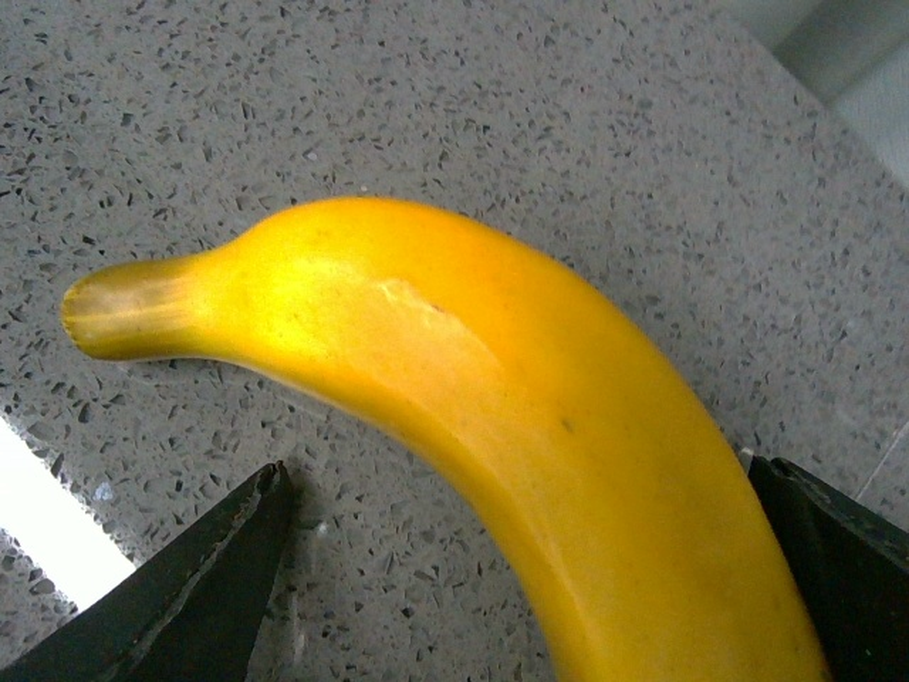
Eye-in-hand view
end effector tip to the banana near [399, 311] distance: 37 mm.
